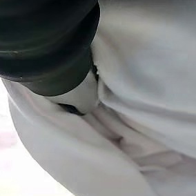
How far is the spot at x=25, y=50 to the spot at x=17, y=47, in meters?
0.003 m
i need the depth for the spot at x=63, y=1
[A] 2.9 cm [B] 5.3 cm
B
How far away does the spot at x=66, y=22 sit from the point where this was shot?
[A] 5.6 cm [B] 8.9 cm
A
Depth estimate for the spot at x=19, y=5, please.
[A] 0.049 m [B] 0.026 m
A
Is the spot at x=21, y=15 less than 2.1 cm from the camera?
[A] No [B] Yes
A
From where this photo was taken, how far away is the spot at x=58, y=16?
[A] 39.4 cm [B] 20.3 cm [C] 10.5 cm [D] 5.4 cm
D
